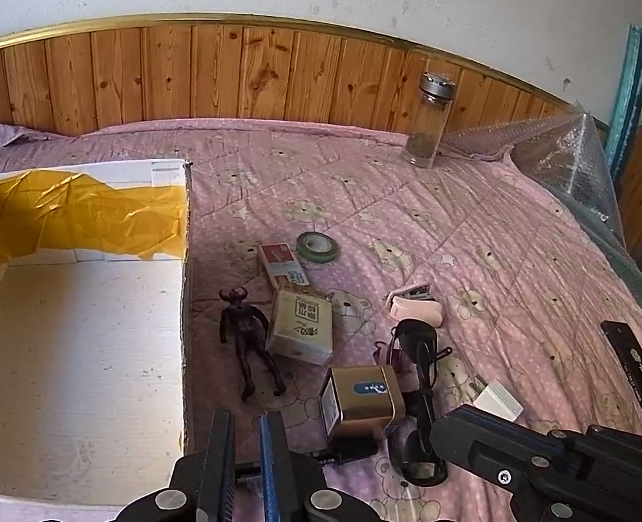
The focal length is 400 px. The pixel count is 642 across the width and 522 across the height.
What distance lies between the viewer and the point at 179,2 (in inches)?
22.42

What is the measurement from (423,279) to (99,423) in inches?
15.03

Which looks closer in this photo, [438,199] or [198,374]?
[198,374]

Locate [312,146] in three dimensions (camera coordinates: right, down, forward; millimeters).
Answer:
(-10, -216, 731)

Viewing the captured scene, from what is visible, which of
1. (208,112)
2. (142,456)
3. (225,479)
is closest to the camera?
(225,479)

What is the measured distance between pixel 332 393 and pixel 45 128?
29.11 inches

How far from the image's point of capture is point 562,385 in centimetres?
39.0

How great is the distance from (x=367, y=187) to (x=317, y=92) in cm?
25.3

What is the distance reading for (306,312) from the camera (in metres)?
0.355

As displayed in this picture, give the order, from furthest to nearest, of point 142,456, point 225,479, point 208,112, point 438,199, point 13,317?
point 208,112 → point 438,199 → point 13,317 → point 142,456 → point 225,479

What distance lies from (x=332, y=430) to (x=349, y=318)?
14.0 centimetres

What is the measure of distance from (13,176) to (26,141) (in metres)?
0.430

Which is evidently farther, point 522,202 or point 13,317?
point 522,202

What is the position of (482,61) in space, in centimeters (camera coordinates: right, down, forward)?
(38.2, -45.6, 77.2)

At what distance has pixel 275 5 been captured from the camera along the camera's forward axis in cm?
62.0

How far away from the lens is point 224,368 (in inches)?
12.58

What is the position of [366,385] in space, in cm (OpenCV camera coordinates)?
(3.5, 9.1, 28.3)

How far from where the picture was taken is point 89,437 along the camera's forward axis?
0.787ft

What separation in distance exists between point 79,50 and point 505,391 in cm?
81.5

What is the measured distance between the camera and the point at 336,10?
0.650m

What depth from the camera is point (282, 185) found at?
588 millimetres

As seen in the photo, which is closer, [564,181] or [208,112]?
[208,112]

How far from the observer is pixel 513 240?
619 millimetres
